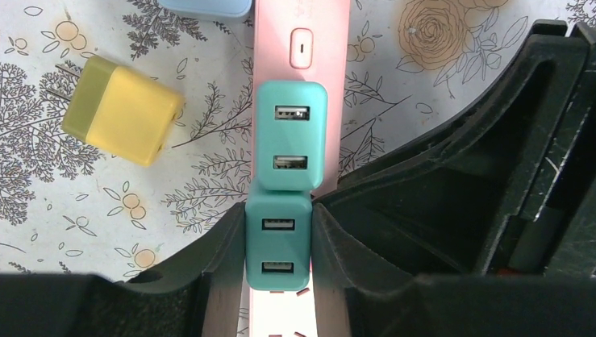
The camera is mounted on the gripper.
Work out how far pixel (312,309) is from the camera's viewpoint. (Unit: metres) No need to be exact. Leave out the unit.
0.19
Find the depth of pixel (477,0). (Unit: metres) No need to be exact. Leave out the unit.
0.19
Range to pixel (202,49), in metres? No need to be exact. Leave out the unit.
0.18
